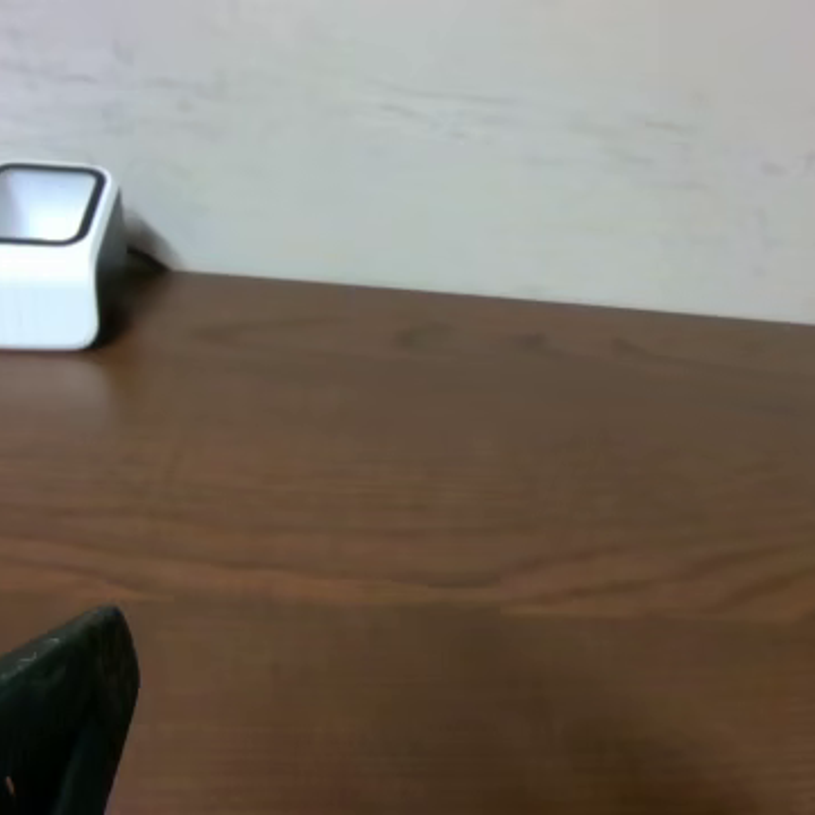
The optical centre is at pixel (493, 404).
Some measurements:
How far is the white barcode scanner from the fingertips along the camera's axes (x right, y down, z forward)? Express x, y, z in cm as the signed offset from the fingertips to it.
(-26.7, -12.8, 33.1)

